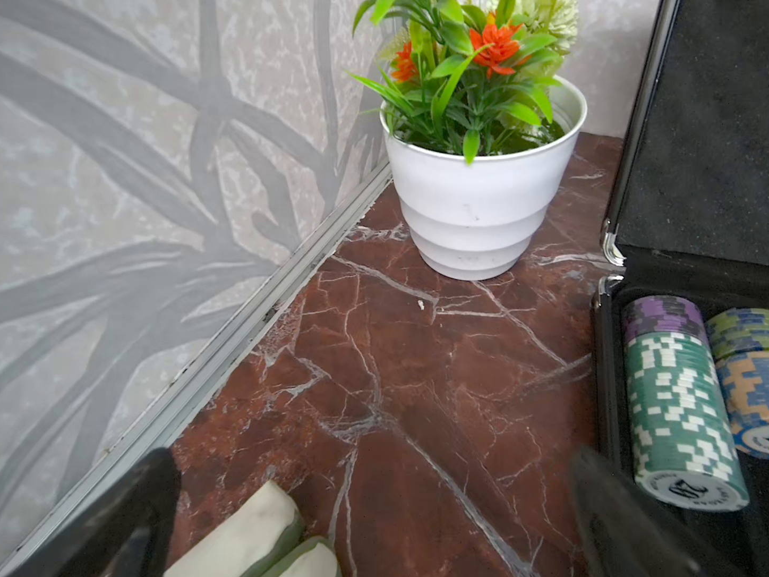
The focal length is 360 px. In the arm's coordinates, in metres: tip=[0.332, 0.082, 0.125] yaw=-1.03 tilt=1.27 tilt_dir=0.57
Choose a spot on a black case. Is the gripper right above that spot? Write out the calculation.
Black case: at (767, 114)
Where the gripper would land: (412, 555)
Offset right in the picture ≈ 0.207 m
Offset up in the picture ≈ 0.159 m
Picture right, in the arm's axes = (cos(yaw), sin(yaw)) = (cos(-1.03), sin(-1.03)) = (0.515, -0.857)
Picture up, in the arm's axes = (-sin(yaw), cos(yaw)) = (0.857, 0.515)
Move = offset right × picture right + offset up × picture up = 0.207 × (0.515, -0.857) + 0.159 × (0.857, 0.515) = (0.243, -0.096) m
New position = tip + move = (0.332, 0.082) + (0.243, -0.096) = (0.575, -0.014) m
Length of the move = √(0.243² + (-0.096)²) = 0.261 m
Lined up (within 0.02 m)? 0.261 ≥ 0.02, so no
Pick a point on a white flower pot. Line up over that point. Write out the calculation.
White flower pot: at (479, 209)
Where the gripper would land: (412, 555)
Offset right in the picture ≈ 0.052 m
Offset up in the picture ≈ 0.143 m
Picture right, in the arm's axes = (cos(yaw), sin(yaw)) = (cos(-1.03), sin(-1.03)) = (0.515, -0.857)
Picture up, in the arm's axes = (-sin(yaw), cos(yaw)) = (0.857, 0.515)
Move = offset right × picture right + offset up × picture up = 0.052 × (0.515, -0.857) + 0.143 × (0.857, 0.515) = (0.149, 0.029) m
New position = tip + move = (0.332, 0.082) + (0.149, 0.029) = (0.481, 0.111) m
Length of the move = √(0.149² + 0.029²) = 0.152 m
Lined up already (within 0.02 m)? 0.152 ≥ 0.02, so no
